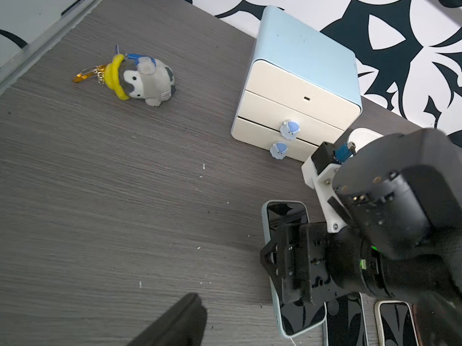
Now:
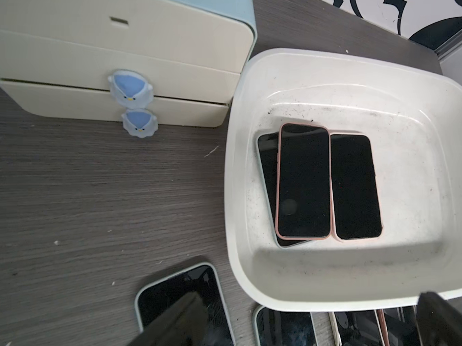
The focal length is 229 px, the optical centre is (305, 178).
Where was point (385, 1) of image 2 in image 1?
[425, 110]
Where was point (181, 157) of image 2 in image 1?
[291, 176]
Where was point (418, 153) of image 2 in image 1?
hidden
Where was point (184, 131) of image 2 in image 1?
[294, 163]
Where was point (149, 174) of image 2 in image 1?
[274, 181]
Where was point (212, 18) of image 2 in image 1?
[345, 102]
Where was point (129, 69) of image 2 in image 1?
[294, 120]
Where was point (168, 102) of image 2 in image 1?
[298, 141]
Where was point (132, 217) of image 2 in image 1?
[263, 201]
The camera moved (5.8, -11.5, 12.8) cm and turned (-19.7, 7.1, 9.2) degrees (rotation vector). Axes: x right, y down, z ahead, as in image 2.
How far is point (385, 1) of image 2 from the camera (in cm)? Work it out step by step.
Same point in image 1: (425, 110)
Lens distortion: small, but non-square pixels can throw off triangulation
Estimated depth ~ 55.6 cm
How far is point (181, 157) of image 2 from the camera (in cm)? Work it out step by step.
Same point in image 1: (291, 176)
Lens distortion: small
With the camera's turn undone = (291, 176) rotated by (19.7, -7.1, -9.2) degrees = (253, 98)
Parallax in x = 253 - 181 = 72 px
Pixels from centre = 253 - 305 = -52 px
Depth = (focal length * move right - pixels from centre * move ahead) / parallax = (229 * 5.8 - (-52) * 12.8) / 72 = (1328.2 - (-665.6)) / 72 = 1993.8 / 72 = 27.7 cm
